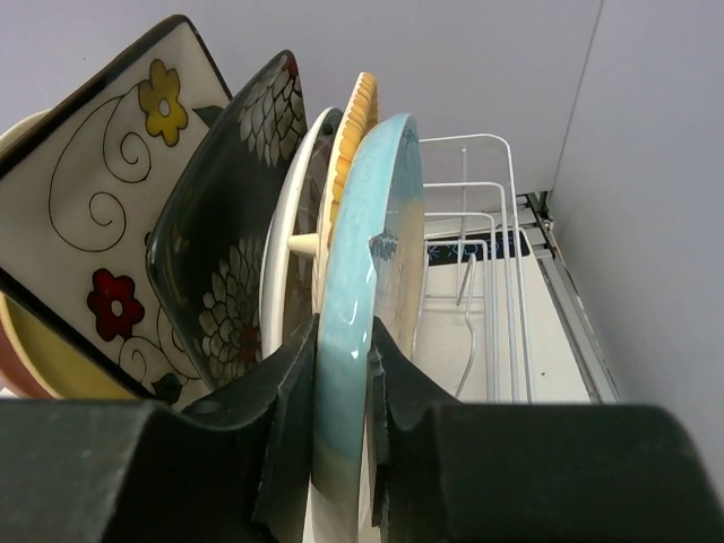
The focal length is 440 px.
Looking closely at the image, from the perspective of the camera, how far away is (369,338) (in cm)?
12.0

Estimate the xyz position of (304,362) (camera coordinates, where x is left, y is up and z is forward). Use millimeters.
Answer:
(13, -19, 102)

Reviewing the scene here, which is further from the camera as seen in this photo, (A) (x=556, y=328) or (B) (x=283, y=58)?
(A) (x=556, y=328)

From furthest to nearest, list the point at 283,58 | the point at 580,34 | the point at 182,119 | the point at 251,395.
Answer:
the point at 580,34 > the point at 182,119 > the point at 283,58 > the point at 251,395

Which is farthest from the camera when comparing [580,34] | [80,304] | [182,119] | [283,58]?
[580,34]

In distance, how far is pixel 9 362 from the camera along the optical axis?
21.8 centimetres

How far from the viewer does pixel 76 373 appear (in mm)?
234

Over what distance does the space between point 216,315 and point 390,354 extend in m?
0.166

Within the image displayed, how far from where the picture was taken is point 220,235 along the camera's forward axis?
0.787 ft

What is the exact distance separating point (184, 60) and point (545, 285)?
0.326 meters

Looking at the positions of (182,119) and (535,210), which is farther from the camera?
(535,210)

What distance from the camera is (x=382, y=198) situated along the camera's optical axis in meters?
0.136

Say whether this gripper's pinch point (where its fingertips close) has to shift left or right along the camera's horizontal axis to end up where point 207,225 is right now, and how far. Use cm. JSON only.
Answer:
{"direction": "left", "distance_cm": 7.2}

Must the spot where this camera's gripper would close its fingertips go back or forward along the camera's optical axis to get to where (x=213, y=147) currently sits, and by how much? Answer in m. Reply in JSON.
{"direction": "forward", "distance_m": 0.059}

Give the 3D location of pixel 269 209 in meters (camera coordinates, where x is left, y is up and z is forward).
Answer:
(0.064, 0.047, 0.306)

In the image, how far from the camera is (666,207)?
27.7 cm

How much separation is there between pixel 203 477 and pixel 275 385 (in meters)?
0.043

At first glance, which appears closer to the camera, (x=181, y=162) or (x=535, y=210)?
(x=181, y=162)

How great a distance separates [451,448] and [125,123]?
0.264 metres

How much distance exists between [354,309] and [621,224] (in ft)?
0.967

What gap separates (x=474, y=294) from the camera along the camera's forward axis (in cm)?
38.3

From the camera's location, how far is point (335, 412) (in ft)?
0.372

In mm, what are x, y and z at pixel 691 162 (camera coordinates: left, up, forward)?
(-189, 67, 252)

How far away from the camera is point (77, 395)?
0.235 meters

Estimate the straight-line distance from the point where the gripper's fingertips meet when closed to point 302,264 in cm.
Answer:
5.3

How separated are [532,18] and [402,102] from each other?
115 millimetres

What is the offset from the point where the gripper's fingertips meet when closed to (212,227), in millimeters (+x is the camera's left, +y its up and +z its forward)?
(71, 42, 79)
